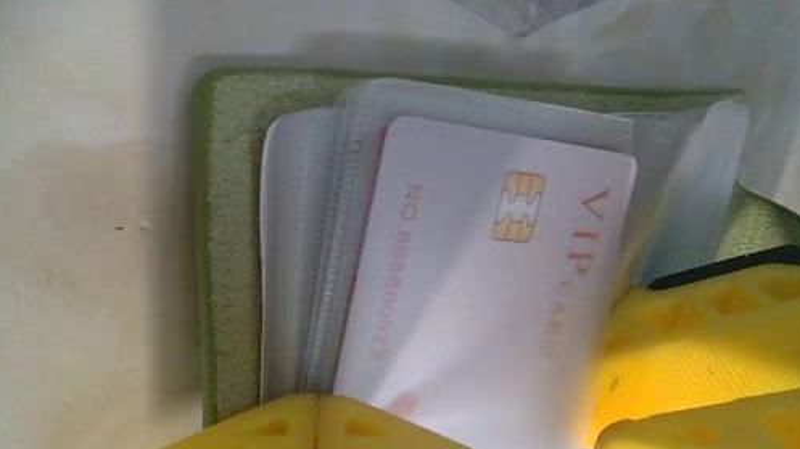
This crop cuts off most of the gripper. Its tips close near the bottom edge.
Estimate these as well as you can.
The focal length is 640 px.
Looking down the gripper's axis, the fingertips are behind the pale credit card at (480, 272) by 0.015 m.
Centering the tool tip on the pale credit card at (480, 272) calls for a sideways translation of 0.026 m to the right.
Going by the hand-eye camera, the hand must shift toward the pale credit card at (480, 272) up.
